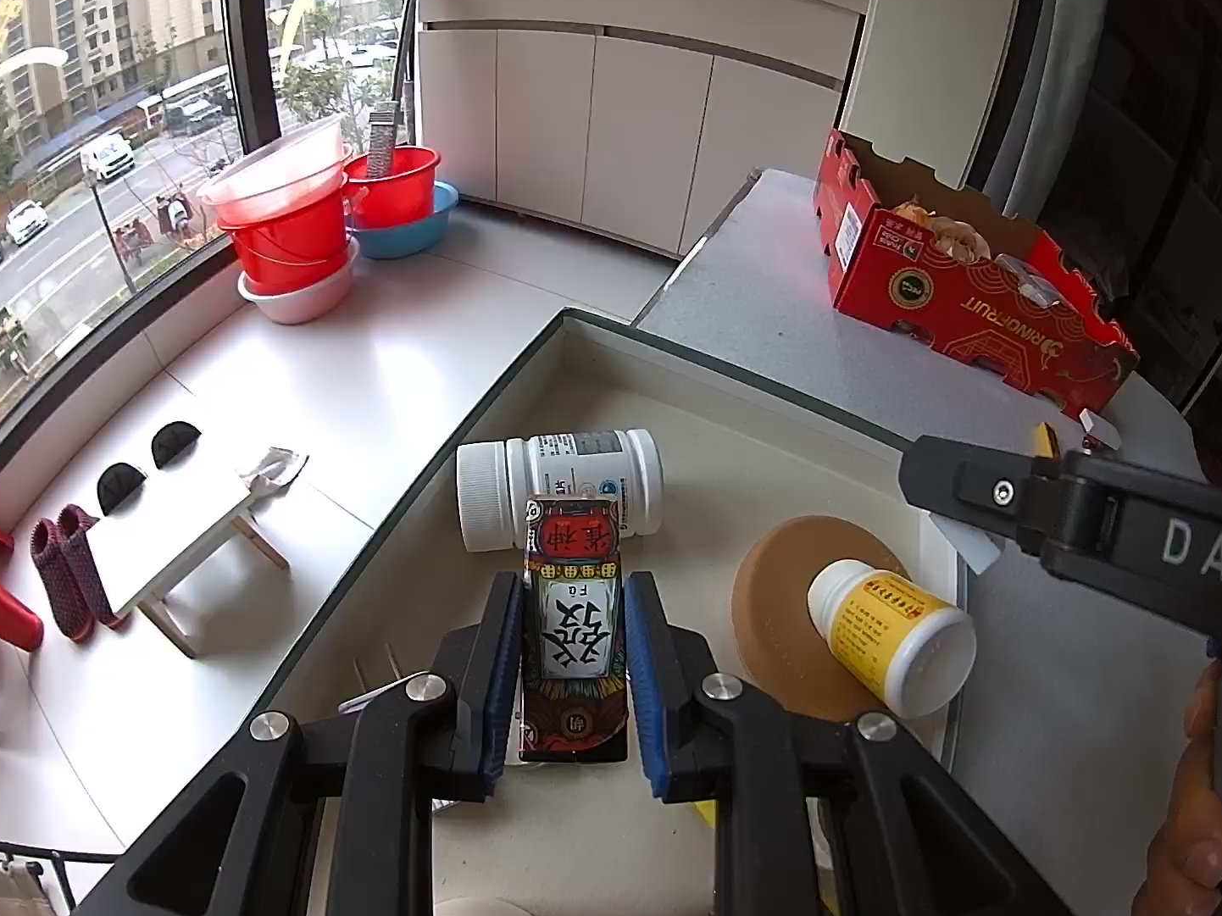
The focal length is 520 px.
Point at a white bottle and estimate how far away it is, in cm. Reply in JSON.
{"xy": [595, 463], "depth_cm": 17.0}
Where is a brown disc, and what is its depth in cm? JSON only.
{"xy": [784, 650], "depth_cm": 15.4}
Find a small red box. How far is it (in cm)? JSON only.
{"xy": [891, 275], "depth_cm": 28.9}
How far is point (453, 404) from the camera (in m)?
0.981
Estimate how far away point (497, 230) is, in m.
1.405
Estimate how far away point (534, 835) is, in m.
0.128
